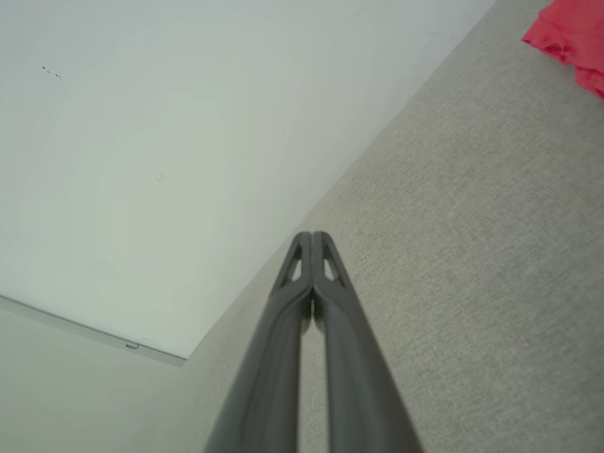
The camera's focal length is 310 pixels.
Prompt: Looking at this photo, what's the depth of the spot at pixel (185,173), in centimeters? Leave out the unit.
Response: 67.7

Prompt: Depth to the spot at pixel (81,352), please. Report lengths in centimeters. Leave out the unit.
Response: 97.8

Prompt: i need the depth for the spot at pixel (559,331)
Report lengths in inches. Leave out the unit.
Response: 5.4

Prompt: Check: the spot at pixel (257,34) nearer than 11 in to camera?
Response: No.

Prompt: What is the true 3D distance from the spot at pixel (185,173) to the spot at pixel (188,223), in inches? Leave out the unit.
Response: 5.3

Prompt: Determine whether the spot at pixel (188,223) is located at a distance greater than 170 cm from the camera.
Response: No.

